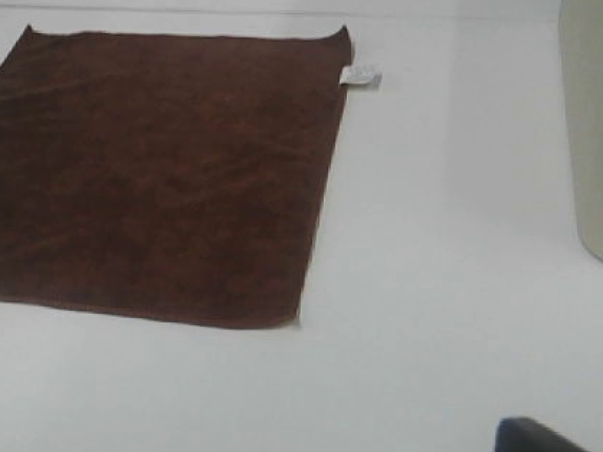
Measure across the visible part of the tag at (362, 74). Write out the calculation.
Real size ≈ 3.3 cm
Edge pixels: (340, 74), (380, 74)
Size in pixels = 380 - 340 = 40 px
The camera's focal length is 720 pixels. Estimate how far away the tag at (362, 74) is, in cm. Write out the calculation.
Depth = focal length * real size / size in pixels = 720 * 3.3 / 40 = 59.4 cm
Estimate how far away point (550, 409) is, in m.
0.40
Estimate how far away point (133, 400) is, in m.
0.43
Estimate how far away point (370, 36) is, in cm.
64.6
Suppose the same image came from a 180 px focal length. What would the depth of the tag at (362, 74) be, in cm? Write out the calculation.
Depth = focal length * real size / size in pixels = 180 * 3.3 / 40 = 14.8 cm
